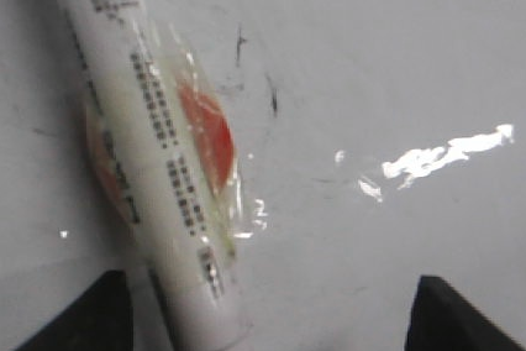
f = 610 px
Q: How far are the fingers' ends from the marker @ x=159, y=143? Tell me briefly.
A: Measured at the fingertips, my distance to the marker @ x=159, y=143 is 1.6 inches.
